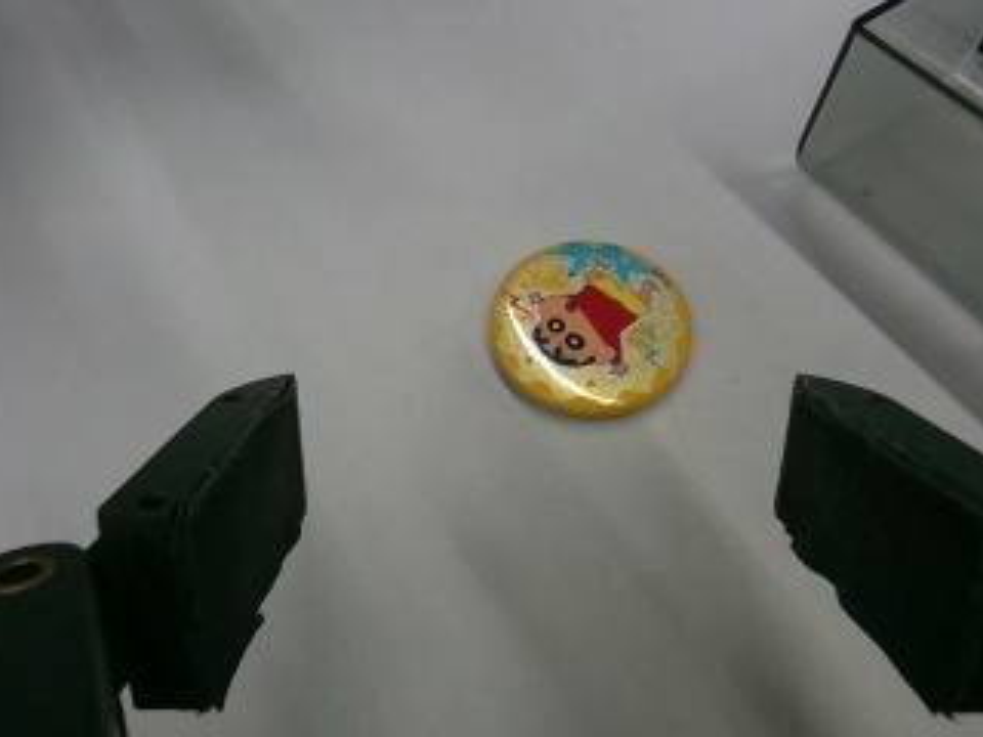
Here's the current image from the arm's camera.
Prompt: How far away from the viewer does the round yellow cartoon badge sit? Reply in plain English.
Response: Depth: 14.6 centimeters.

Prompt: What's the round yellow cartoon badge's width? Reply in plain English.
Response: I'd put it at 4.2 centimeters.

